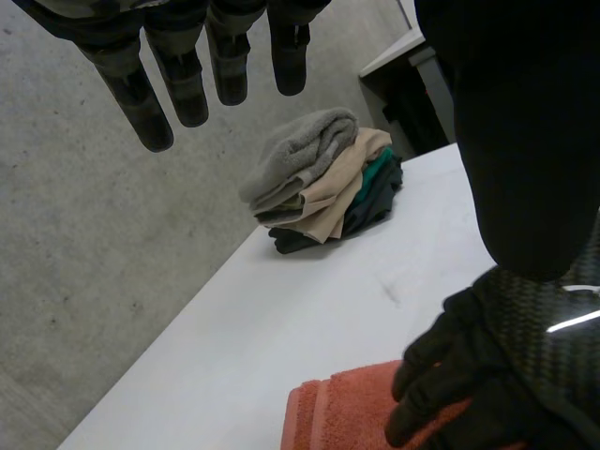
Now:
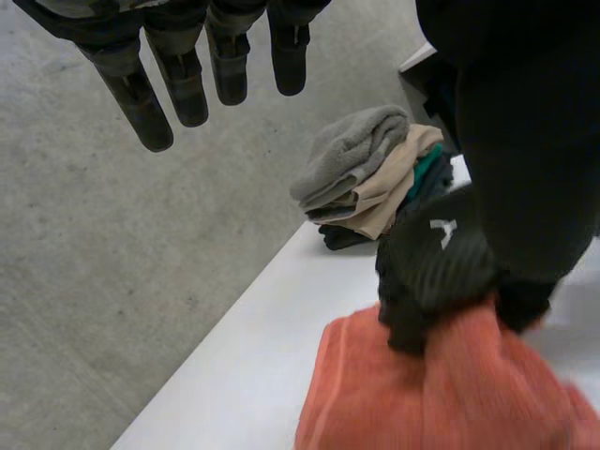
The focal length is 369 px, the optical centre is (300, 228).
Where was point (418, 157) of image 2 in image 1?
[367, 161]
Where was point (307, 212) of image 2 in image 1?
[256, 215]
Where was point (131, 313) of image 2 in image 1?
[66, 322]
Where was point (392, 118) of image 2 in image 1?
[340, 121]
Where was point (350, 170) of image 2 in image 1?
[297, 172]
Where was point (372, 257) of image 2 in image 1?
[321, 261]
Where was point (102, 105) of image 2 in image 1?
[36, 98]
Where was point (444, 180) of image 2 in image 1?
[393, 184]
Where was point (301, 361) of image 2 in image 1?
[241, 370]
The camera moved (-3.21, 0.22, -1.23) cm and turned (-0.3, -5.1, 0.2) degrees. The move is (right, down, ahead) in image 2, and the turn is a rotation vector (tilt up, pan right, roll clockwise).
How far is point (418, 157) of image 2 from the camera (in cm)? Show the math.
Same point in image 1: (367, 161)
Lens distortion: small
Without the rotation = (367, 161) rotated by (0.3, 5.1, -0.2) degrees = (401, 157)
Parallax in x = 401 - 418 = -17 px
Pixels from centre = 401 - 300 = 101 px
Depth = (focal length * move right - pixels from centre * move ahead) / parallax = (369 * (-3.21) - 101 * (-1.23)) / (-17) = (-1184.49 - (-124.23)) / (-17) = -1060.26 / (-17) = 62.4 cm
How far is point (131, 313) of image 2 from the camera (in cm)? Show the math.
Same point in image 1: (66, 322)
Lens distortion: small
Without the rotation = (66, 322) rotated by (0.3, 5.1, -0.2) degrees = (110, 316)
Parallax in x = 110 - 131 = -21 px
Pixels from centre = 110 - 300 = -190 px
Depth = (focal length * move right - pixels from centre * move ahead) / parallax = (369 * (-3.21) - (-190) * (-1.23)) / (-21) = (-1184.49 - 233.7) / (-21) = -1418.19 / (-21) = 67.5 cm
